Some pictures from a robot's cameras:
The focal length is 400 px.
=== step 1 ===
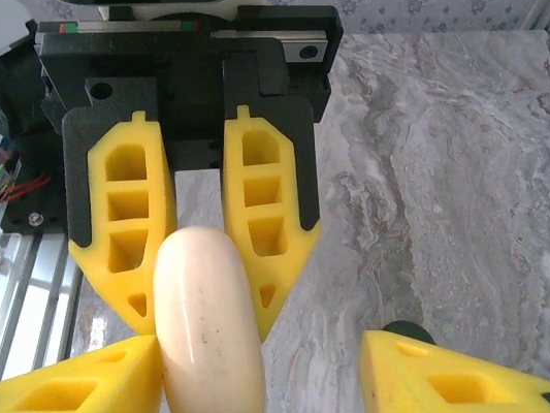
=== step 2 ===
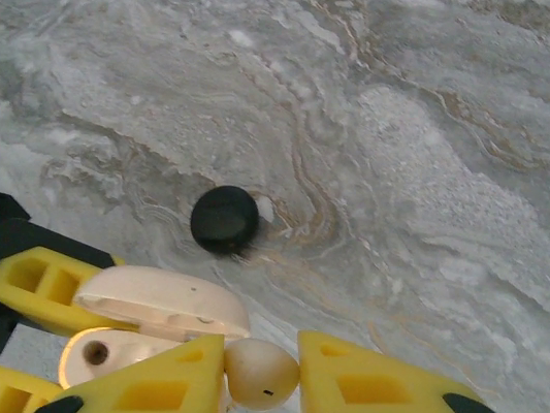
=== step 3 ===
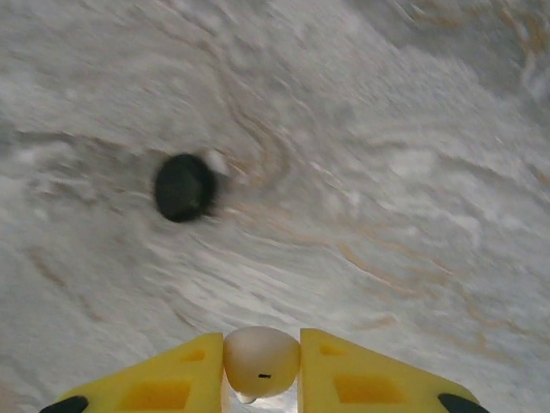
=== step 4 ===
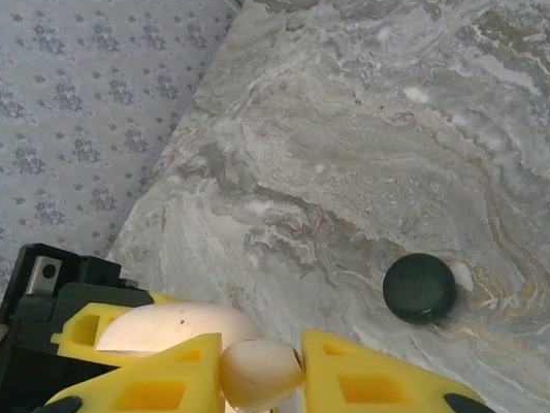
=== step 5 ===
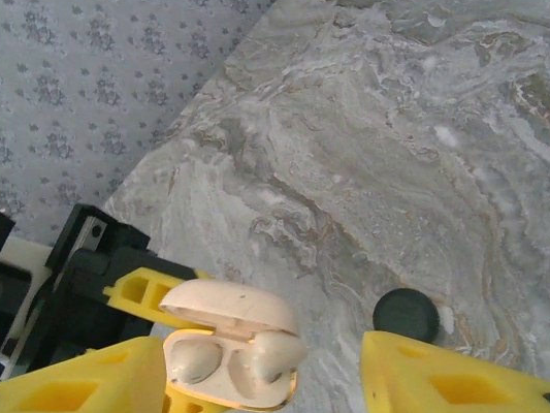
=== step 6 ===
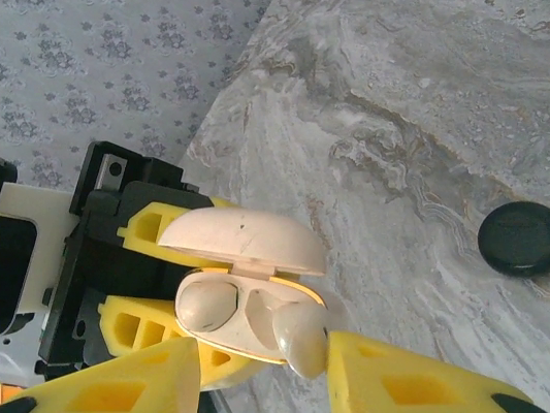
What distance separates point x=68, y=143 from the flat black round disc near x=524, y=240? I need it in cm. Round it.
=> Around 61 centimeters.
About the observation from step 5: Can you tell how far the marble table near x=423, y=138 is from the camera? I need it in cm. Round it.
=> Roughly 41 centimeters.
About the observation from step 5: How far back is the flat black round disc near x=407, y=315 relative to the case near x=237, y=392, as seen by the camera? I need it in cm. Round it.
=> Just about 17 centimeters.
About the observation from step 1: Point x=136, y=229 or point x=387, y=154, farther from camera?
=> My answer is point x=387, y=154.
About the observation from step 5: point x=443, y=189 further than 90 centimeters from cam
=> No.
